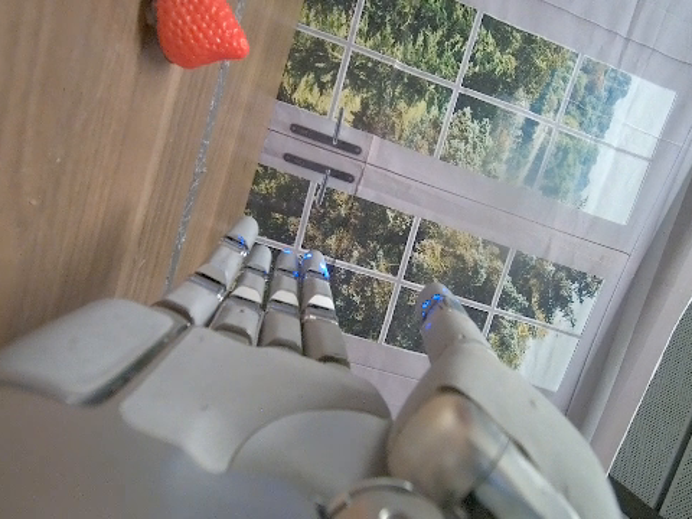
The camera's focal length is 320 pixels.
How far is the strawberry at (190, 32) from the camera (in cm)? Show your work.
Physical size ≈ 4.1 cm
Edge pixels: (157, 36), (239, 27)
Size in the image = √((239 - 157)² + (36 - 27)²) = 82 px
Depth = focal length × physical size / size in the image = 320 × 4.1 / 82 = 16.0 cm
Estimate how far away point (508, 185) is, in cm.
58.9
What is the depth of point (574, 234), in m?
0.61
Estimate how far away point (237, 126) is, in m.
0.37
